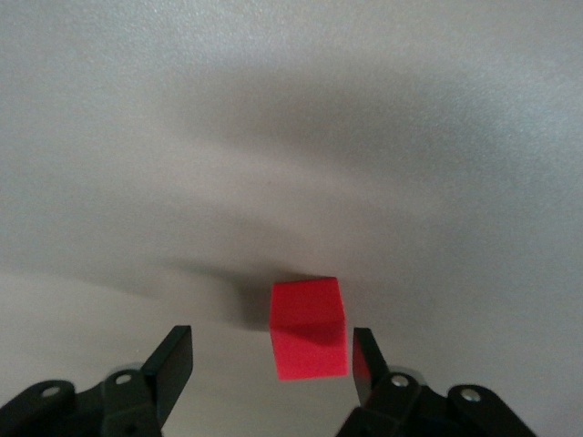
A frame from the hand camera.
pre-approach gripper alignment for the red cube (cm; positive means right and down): [1.7, -1.8]
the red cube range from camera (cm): 15.1
